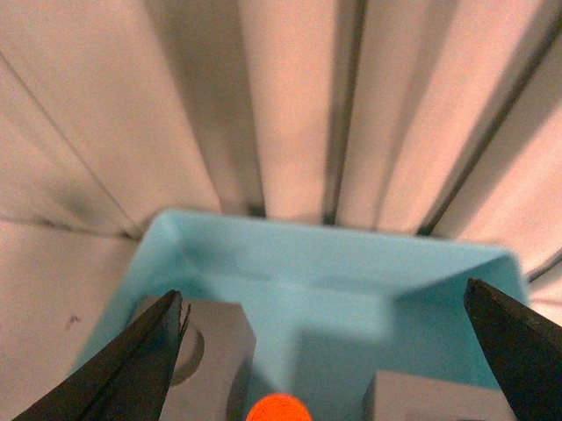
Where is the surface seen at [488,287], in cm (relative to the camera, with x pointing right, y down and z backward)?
(5.6, 1.9, -9.3)

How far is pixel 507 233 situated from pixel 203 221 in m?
0.26

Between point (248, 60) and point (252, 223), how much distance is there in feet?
0.49

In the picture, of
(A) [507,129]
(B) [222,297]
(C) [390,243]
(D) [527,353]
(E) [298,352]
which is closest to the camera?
(D) [527,353]

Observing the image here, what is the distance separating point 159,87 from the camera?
23.9cm

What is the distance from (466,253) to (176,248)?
0.869 feet

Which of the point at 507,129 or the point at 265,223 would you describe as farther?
the point at 265,223

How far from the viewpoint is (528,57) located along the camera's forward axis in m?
0.18

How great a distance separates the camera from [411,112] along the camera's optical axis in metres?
0.20

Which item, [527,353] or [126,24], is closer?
[527,353]

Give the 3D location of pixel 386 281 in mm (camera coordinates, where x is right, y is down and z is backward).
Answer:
(101, 65, -335)

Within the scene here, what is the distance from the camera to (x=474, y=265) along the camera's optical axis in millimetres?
291

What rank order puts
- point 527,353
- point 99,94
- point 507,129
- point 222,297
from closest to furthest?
point 527,353 → point 507,129 → point 99,94 → point 222,297

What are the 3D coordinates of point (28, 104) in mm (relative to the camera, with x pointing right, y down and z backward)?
(-199, -87, -272)

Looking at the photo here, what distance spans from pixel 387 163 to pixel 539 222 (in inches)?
5.30

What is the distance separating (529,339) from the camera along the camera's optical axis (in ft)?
0.25

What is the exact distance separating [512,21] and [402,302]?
0.27m

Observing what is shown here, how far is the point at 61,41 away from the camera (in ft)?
0.71

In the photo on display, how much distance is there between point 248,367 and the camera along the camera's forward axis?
31.2cm

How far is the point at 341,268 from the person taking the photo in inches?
13.16

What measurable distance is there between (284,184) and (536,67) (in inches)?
6.65

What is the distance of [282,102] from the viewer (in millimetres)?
212

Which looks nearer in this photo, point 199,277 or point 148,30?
point 148,30
